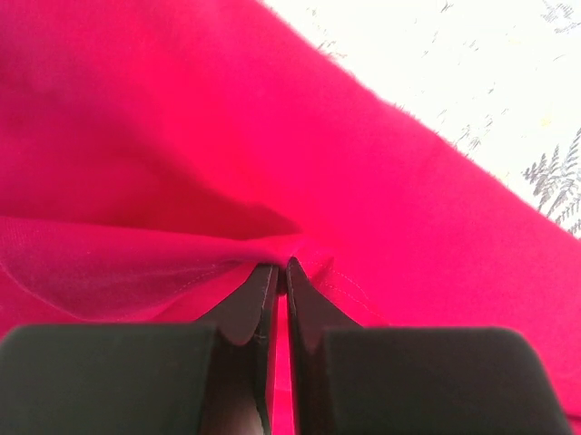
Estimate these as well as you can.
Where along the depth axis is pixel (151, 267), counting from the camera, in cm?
15.1 cm

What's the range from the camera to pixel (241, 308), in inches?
3.5 in

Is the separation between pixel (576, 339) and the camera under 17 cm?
No

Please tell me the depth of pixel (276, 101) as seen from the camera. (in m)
0.159 m

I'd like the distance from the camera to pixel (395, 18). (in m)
0.168 m

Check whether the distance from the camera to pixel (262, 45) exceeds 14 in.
No

